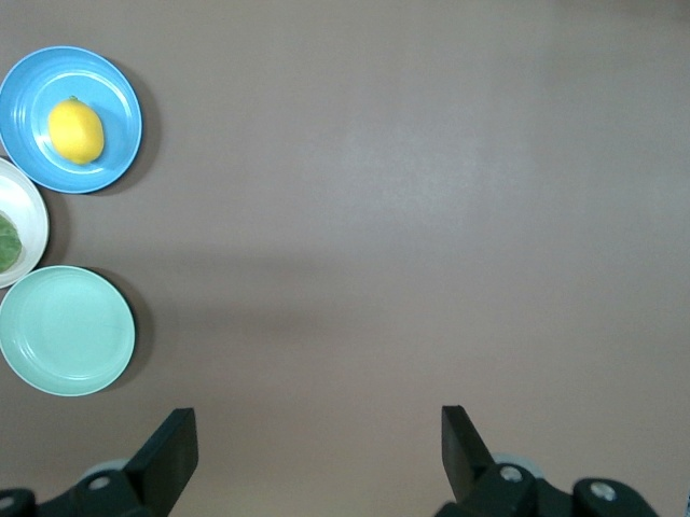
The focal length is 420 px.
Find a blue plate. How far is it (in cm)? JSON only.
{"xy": [54, 74], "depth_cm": 58.4}
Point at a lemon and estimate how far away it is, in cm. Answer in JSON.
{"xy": [76, 128], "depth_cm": 53.9}
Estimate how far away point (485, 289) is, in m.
0.640
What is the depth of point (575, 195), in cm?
62.5
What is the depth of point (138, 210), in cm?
61.8
